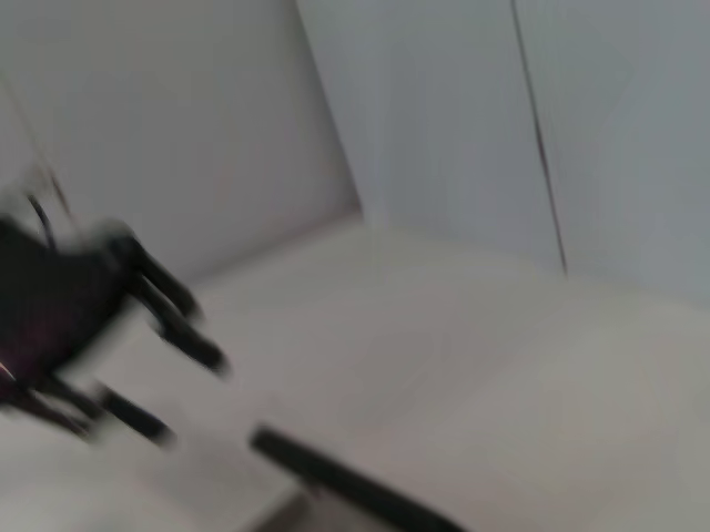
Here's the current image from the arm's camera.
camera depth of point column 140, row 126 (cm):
84
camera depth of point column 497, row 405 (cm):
48
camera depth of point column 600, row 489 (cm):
38
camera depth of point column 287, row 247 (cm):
97
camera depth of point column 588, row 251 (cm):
58
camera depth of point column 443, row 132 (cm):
69
